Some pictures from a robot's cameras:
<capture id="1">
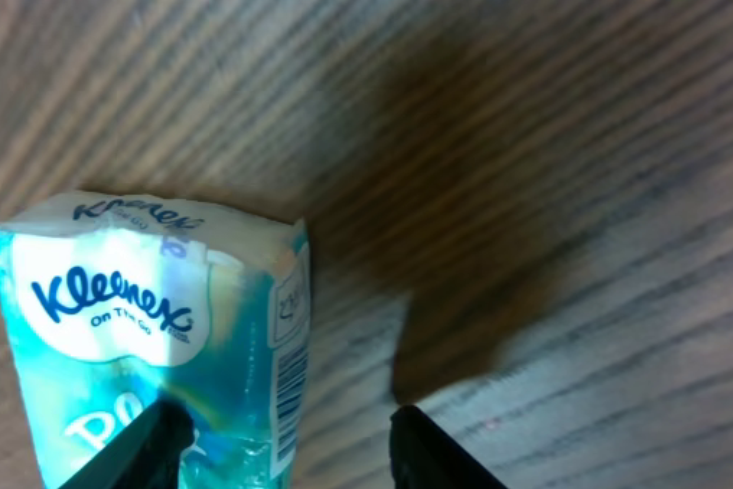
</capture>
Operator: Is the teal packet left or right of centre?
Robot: Left
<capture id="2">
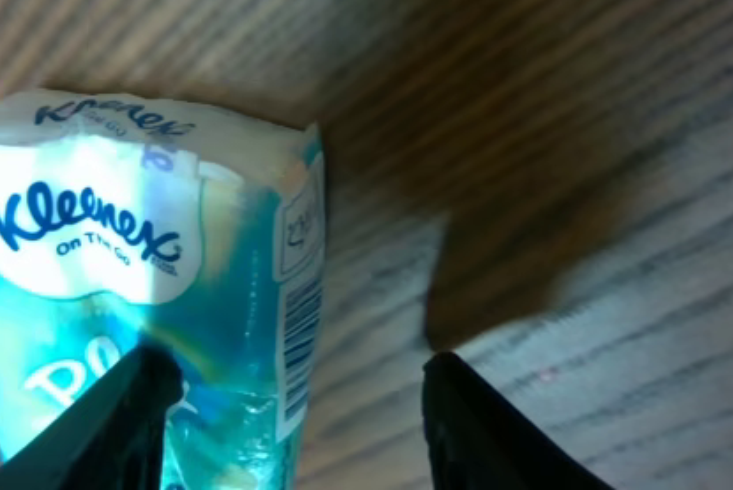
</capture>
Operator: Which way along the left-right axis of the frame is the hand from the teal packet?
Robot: Right
